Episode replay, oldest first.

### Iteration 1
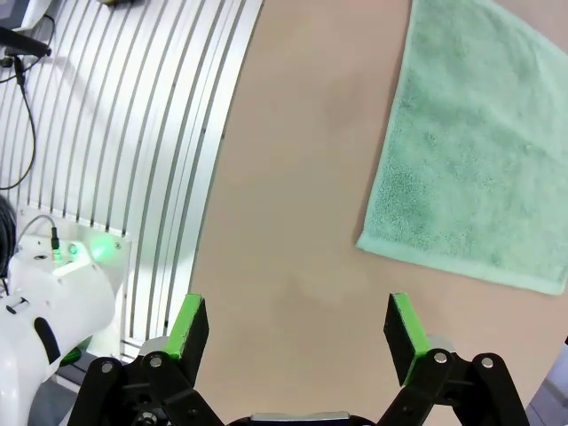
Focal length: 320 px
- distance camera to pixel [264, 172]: 30 cm
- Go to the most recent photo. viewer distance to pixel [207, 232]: 31 cm
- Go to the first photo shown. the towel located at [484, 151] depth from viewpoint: 31 cm

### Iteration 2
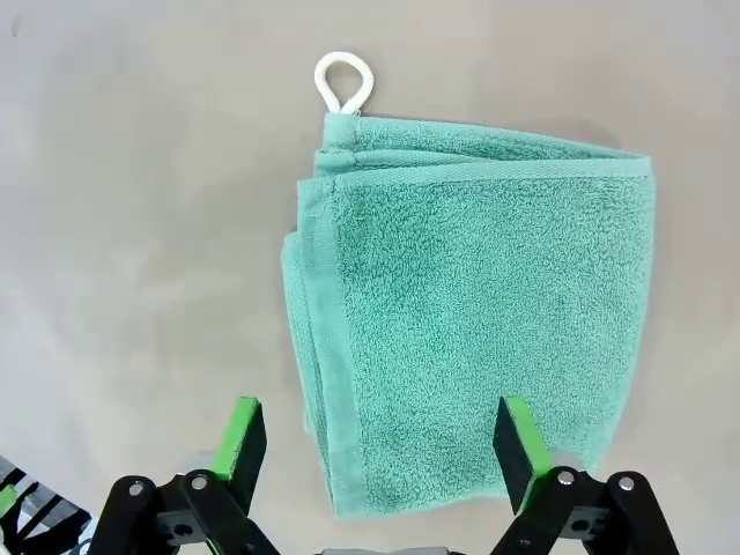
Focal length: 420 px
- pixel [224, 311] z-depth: 24 cm
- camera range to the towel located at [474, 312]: 19 cm
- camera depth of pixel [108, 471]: 32 cm
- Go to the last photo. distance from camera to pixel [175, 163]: 21 cm

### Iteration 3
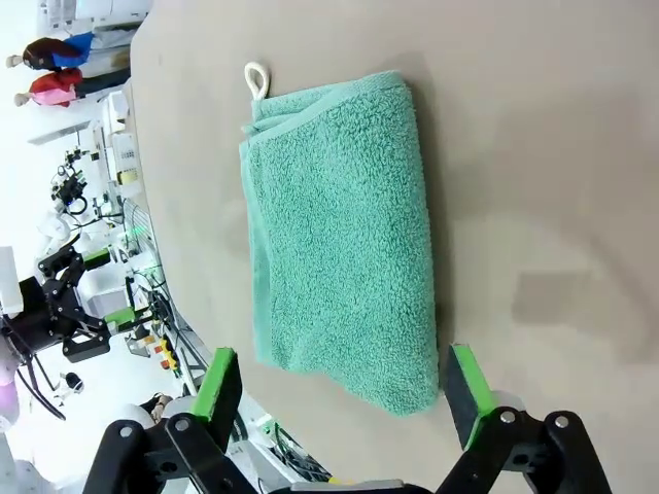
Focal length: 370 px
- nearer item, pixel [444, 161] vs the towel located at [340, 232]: pixel [444, 161]
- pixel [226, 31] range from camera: 28 cm
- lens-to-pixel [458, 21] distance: 13 cm
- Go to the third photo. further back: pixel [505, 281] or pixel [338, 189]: pixel [338, 189]
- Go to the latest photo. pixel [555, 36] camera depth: 11 cm

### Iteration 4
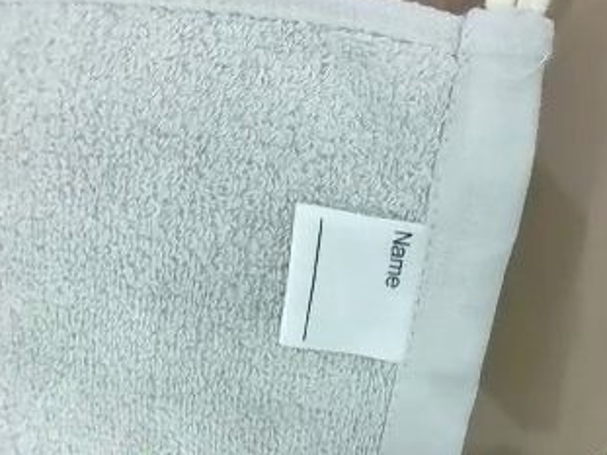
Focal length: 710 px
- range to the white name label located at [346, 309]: 15 cm
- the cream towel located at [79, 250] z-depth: 16 cm

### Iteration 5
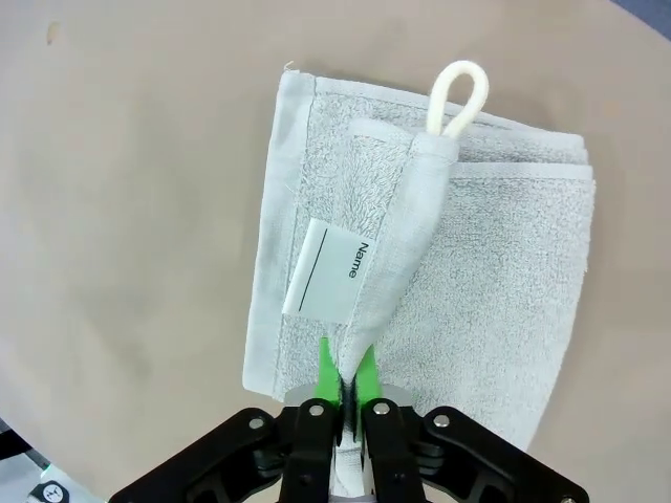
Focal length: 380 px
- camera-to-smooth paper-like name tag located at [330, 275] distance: 14 cm
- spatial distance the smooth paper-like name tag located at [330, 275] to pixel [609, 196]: 16 cm
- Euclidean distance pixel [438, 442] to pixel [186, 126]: 20 cm

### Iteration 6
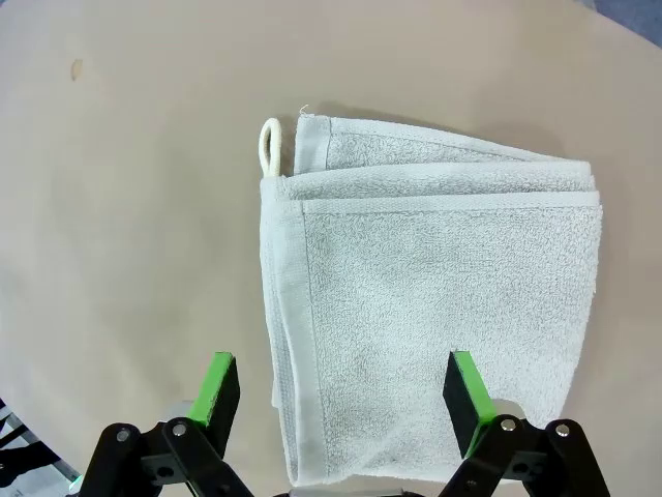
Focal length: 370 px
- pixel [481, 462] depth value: 8 cm
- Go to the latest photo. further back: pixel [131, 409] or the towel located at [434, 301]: pixel [131, 409]
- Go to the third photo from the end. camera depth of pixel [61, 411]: 17 cm
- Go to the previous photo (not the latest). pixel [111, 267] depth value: 24 cm
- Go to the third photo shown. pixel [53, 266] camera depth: 39 cm
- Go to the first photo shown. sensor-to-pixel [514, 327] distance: 35 cm
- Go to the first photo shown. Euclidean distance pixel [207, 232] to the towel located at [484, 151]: 31 cm
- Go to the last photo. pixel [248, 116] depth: 21 cm
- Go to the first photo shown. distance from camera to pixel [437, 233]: 32 cm
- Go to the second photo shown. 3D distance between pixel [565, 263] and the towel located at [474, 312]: 5 cm
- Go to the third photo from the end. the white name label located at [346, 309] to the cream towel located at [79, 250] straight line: 6 cm
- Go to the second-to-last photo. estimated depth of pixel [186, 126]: 20 cm
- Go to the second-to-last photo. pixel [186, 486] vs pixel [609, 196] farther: pixel [609, 196]
